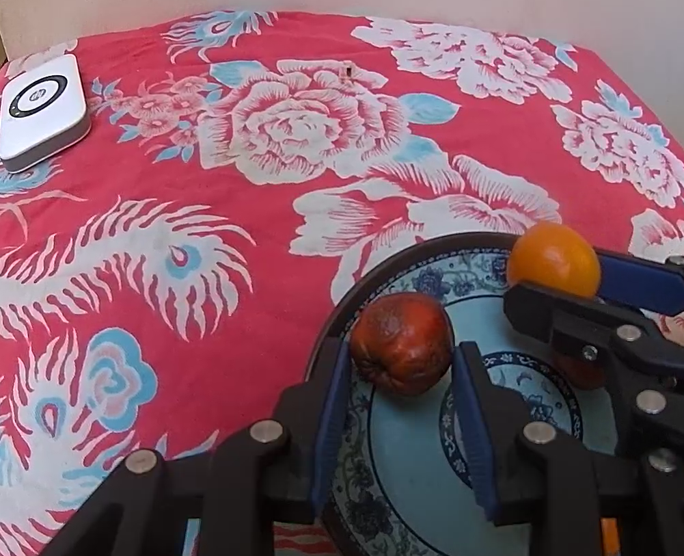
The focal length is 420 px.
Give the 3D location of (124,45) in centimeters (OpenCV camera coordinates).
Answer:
(-16.3, -15.9, 23.7)

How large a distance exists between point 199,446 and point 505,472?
96 mm

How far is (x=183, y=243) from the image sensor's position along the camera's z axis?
165 mm

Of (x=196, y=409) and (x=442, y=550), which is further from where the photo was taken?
(x=196, y=409)

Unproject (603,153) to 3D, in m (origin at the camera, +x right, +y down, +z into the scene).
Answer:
(0.173, -0.082, 0.231)

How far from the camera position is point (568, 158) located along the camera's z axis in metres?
0.222

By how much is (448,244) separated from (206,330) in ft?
0.317

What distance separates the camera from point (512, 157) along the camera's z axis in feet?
0.703

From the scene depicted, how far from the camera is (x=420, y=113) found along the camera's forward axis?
22.5cm

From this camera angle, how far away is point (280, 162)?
0.193 metres

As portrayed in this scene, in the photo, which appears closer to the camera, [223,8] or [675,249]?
[675,249]

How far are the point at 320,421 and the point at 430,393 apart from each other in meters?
0.060

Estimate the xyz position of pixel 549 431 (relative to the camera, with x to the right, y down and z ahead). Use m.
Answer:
(0.041, 0.032, 0.074)

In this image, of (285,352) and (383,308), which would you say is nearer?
(383,308)

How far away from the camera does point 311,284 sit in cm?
16.0

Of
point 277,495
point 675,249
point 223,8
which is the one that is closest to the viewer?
point 277,495

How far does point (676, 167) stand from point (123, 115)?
15.23 inches

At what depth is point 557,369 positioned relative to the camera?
0.143 m

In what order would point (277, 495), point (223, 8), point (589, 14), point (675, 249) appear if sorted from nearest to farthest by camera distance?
point (277, 495), point (675, 249), point (223, 8), point (589, 14)

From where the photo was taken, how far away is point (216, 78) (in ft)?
0.736

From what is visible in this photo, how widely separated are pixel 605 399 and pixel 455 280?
79 millimetres

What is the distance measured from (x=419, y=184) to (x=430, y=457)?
12.5 cm

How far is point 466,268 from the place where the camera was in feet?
0.523
